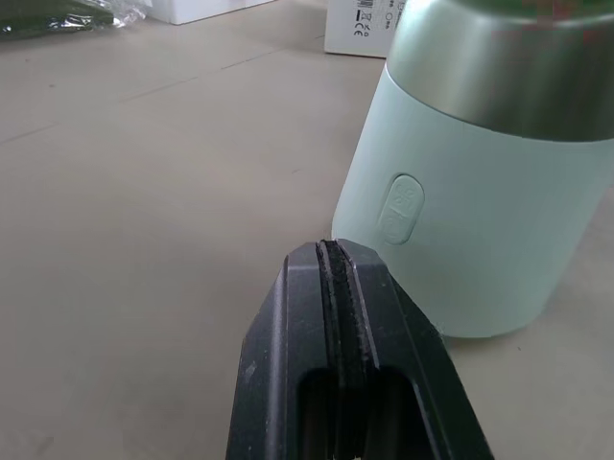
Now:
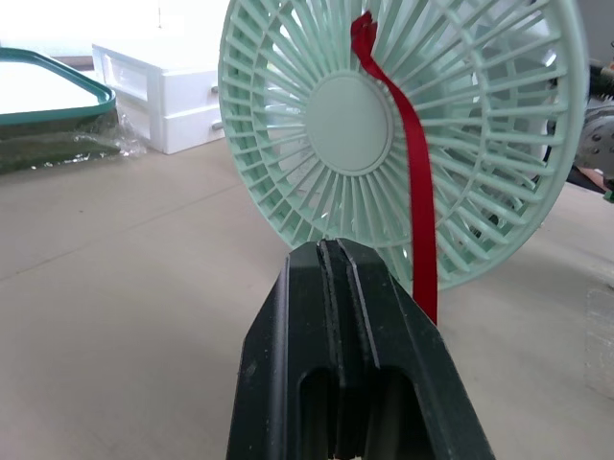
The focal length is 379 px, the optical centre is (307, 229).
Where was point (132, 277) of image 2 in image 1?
[104, 164]
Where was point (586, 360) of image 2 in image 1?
out of view
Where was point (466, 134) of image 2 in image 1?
out of view
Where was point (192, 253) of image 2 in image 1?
[199, 133]
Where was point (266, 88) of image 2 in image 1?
out of view
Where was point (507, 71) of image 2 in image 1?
out of view
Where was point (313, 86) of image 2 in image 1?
out of view
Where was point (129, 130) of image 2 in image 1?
out of view
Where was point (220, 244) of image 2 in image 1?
[241, 123]
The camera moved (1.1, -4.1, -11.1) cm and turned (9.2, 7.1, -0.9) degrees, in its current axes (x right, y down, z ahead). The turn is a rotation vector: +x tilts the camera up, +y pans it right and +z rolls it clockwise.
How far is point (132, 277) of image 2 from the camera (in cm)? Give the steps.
Match in image 1: (104, 164)
Lens distortion: small
Without the rotation = (104, 164) rotated by (-9.2, -7.1, 0.9) degrees = (43, 219)
Disparity in x = 43 - 132 = -89 px
Pixels from centre = 43 - 307 = -264 px
Depth = (focal length · move right - pixels from centre · move ahead) / disparity = (379 · 1.1 - (-264) · (-11.1)) / (-89) = (416.9 - 2930.4) / (-89) = -2513.5 / (-89) = 28.2 cm
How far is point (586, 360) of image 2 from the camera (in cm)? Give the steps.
Match in image 1: out of view, so can't triangulate
Depth ≈ 28.3 cm
